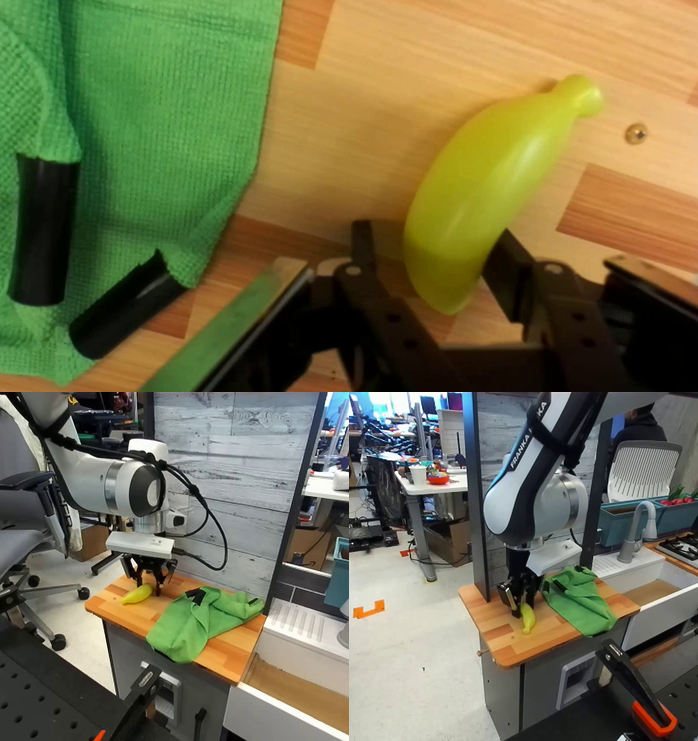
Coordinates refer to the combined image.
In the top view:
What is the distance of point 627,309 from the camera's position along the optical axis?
108 millimetres

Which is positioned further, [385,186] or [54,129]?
[385,186]

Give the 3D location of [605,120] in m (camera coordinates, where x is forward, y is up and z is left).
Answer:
(0.159, 0.028, -0.096)

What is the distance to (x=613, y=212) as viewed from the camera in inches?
6.64

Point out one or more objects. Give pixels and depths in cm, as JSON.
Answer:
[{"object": "yellow banana", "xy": [482, 183], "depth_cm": 13.3}]

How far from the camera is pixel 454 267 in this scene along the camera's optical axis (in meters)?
0.14

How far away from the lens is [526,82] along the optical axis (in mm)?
156

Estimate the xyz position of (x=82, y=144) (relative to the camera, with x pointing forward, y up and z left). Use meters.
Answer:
(0.157, 0.018, 0.095)

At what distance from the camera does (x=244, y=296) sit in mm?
110

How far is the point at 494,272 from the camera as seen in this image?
15.0cm

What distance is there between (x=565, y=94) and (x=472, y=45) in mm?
36

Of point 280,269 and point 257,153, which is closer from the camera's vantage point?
point 280,269

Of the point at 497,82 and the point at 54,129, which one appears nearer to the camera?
the point at 54,129

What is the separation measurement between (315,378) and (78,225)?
0.12 m

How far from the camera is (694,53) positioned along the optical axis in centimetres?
15.3

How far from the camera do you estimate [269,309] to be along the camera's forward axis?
0.355 ft

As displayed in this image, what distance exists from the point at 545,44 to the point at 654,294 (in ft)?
0.30

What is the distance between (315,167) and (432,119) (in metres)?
0.05
